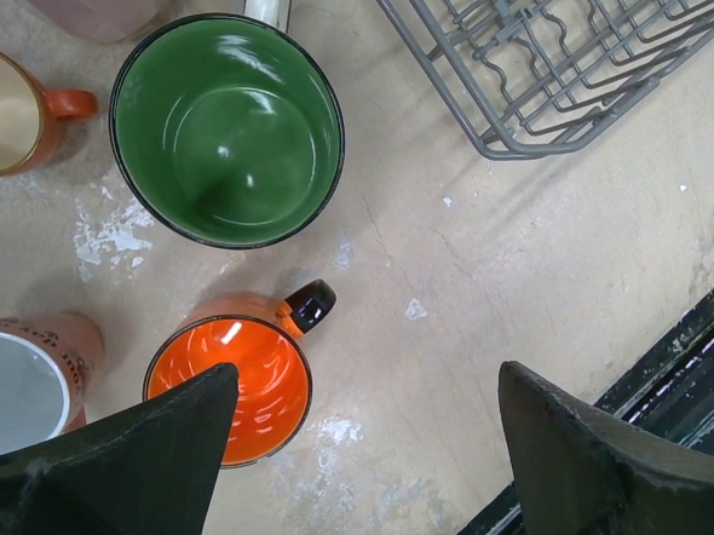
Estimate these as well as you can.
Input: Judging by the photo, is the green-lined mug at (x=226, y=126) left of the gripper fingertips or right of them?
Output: Left.
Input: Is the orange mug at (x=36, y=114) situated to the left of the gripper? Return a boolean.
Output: True
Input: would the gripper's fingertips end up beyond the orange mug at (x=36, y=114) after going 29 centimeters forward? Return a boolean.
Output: True
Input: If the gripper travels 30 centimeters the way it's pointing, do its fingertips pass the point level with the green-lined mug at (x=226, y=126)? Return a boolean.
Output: True
